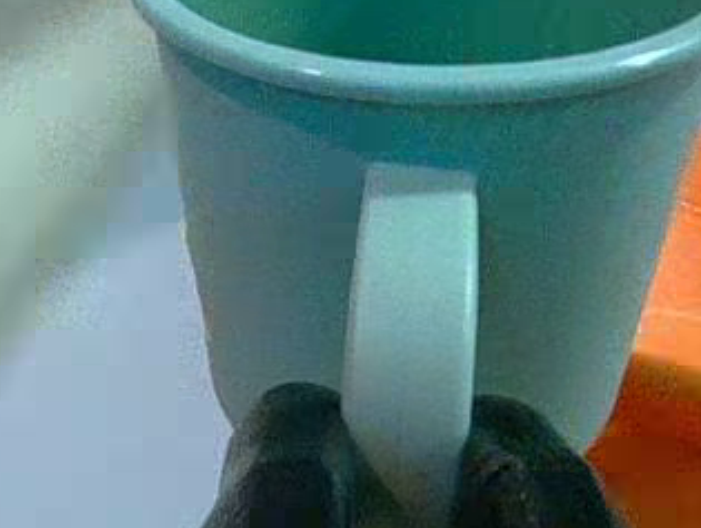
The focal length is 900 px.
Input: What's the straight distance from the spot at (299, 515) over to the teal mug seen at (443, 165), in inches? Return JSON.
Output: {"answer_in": 1.7}
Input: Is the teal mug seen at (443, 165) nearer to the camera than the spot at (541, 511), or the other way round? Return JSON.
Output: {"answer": "spot at (541, 511)"}
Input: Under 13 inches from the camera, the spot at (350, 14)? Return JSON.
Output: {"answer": true}
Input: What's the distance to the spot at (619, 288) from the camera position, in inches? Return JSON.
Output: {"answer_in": 4.8}
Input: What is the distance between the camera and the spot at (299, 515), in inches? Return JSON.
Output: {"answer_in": 2.6}
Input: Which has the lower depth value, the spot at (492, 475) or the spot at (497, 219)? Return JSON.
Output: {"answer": "spot at (492, 475)"}
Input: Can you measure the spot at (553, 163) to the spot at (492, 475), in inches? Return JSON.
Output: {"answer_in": 1.5}
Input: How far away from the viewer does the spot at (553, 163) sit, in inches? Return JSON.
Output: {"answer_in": 3.9}
